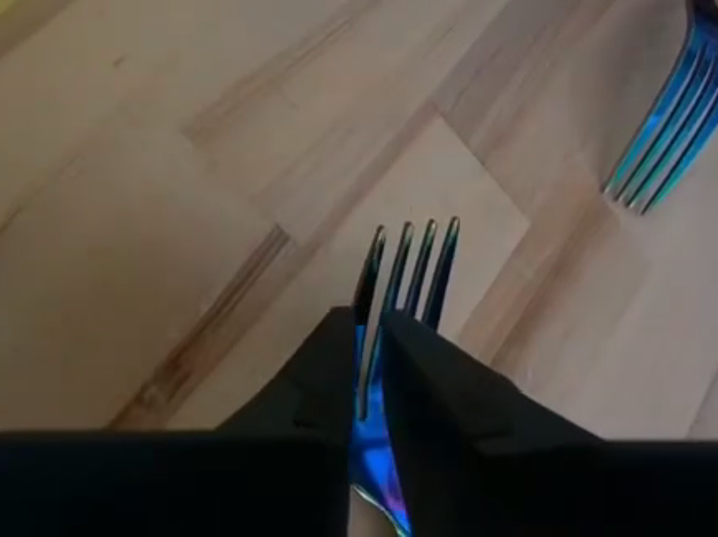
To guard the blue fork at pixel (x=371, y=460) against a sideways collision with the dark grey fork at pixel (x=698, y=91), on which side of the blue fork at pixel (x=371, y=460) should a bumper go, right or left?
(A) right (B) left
(A) right
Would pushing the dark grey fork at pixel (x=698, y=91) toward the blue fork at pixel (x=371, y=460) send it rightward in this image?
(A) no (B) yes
(A) no
